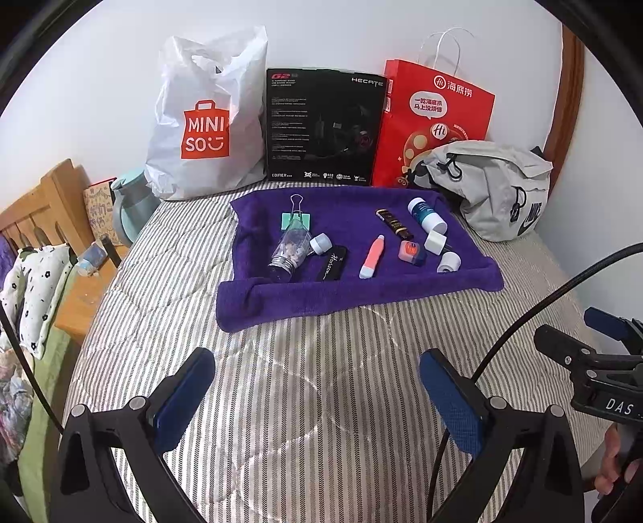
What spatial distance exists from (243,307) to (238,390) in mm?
82

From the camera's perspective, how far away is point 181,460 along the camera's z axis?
0.153 metres

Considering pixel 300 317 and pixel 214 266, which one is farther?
pixel 214 266

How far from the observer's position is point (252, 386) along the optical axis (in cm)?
21.3

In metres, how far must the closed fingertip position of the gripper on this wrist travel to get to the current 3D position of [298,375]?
0.111

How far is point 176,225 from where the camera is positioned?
14.59 inches

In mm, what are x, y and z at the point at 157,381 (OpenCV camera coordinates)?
(-167, 107, 202)

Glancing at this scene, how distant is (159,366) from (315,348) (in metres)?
0.172

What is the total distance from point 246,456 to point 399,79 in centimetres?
53.9

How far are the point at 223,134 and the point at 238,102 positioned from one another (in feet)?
0.197

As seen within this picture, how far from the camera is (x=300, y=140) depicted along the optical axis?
403 millimetres

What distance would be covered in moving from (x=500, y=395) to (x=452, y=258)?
19.0 centimetres

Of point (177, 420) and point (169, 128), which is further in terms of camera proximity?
point (169, 128)

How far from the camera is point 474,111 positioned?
32.0cm

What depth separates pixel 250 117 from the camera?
0.337 meters

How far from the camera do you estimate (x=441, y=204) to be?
15.23 inches

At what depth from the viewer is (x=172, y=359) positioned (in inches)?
8.74

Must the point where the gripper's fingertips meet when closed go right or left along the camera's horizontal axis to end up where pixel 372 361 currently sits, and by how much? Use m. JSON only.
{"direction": "right", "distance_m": 0.056}

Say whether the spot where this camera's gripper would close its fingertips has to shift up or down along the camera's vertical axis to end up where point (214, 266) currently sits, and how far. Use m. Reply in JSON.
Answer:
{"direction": "up", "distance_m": 0.052}

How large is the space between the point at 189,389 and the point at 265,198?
34.1cm

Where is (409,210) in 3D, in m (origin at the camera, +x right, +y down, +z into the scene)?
(0.161, -0.120, 0.397)

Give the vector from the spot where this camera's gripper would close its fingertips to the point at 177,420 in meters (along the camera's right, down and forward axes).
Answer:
(-0.049, 0.015, -0.064)

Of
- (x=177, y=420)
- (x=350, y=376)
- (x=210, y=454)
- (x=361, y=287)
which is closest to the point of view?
(x=177, y=420)

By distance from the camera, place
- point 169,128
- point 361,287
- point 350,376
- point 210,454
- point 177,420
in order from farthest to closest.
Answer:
point 169,128, point 361,287, point 350,376, point 210,454, point 177,420

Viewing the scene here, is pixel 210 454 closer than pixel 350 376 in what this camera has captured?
Yes

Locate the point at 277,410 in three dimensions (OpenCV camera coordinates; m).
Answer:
(-0.036, 0.118, 0.199)

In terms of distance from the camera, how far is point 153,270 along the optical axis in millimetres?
302
